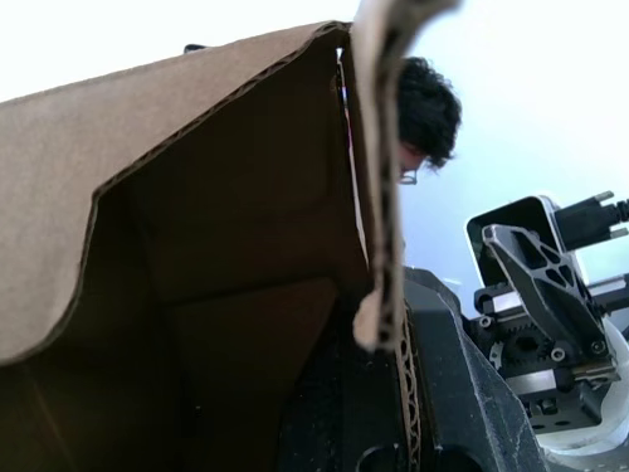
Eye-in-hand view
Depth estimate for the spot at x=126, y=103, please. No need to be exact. 6 centimetres
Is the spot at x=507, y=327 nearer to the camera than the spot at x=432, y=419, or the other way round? The spot at x=432, y=419
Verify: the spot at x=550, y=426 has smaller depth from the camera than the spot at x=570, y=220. Yes
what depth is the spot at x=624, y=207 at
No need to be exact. 21 centimetres
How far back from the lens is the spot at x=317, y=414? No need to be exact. 6 centimetres
